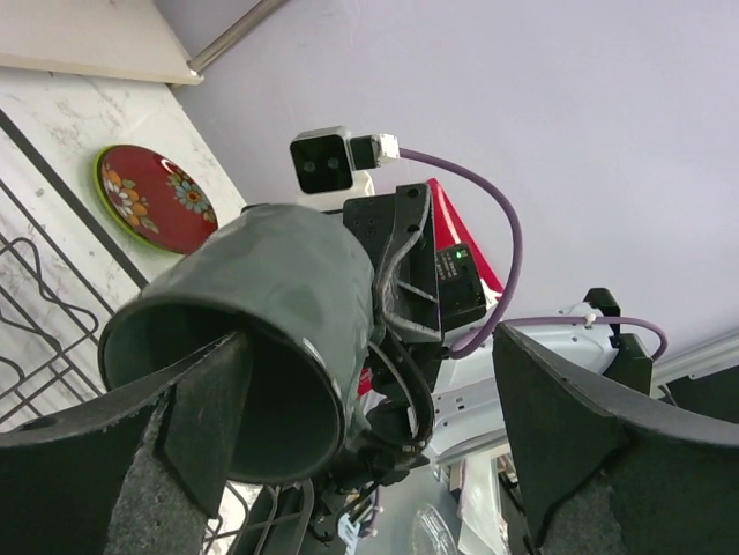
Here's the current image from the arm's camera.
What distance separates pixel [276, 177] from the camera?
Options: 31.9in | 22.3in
31.9in

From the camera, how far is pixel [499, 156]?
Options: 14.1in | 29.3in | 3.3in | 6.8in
29.3in

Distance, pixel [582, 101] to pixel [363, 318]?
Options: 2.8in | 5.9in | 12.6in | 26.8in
26.8in

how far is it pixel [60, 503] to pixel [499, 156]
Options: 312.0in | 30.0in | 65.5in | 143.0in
30.0in

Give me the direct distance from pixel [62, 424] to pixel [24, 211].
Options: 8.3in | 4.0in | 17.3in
17.3in

